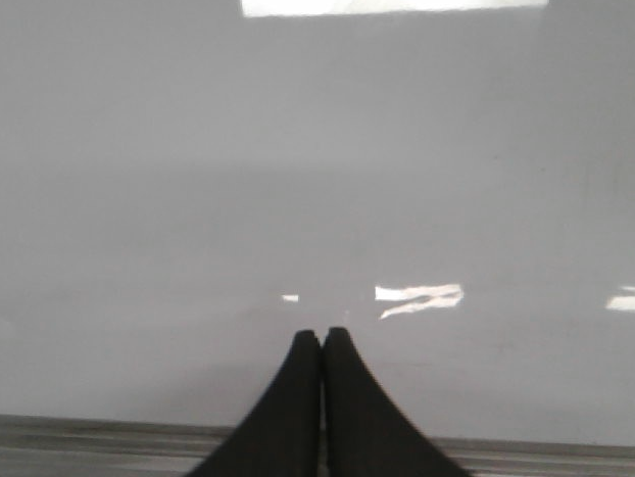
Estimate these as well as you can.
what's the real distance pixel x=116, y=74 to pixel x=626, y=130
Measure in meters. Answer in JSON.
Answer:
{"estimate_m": 0.147}
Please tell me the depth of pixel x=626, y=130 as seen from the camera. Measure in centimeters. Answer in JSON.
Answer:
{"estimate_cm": 14.0}
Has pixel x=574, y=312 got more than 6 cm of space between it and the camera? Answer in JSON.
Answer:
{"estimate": true}
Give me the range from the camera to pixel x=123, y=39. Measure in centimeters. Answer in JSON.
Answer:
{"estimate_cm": 14.8}
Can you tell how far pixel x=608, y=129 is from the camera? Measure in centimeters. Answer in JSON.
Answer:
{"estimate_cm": 14.1}
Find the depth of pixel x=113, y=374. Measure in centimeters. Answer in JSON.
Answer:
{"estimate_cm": 14.6}
